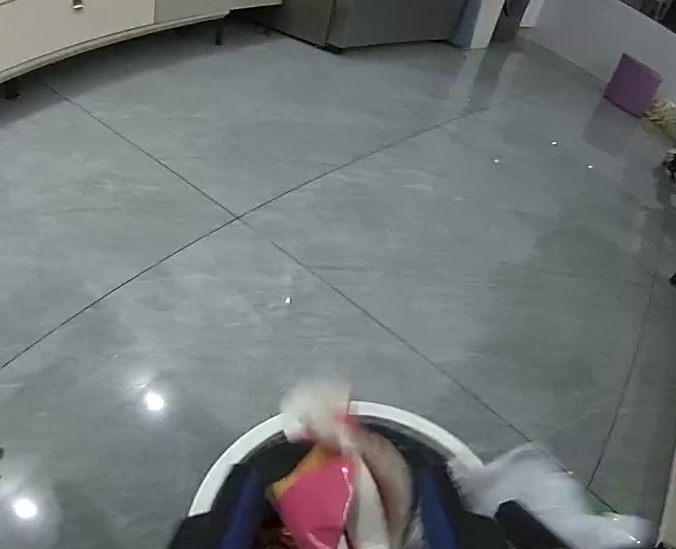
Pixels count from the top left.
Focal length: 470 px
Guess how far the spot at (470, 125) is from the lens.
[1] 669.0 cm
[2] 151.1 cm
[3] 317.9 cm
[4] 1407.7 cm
[2]
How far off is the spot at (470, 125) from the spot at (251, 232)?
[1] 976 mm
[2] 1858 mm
[1]
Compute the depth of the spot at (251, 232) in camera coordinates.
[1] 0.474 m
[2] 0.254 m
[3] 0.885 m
[3]
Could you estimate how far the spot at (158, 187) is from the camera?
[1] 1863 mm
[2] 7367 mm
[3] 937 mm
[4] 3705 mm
[3]
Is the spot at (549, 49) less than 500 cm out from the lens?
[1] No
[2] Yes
[2]
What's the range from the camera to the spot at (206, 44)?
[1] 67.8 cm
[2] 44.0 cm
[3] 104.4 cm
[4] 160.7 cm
[4]
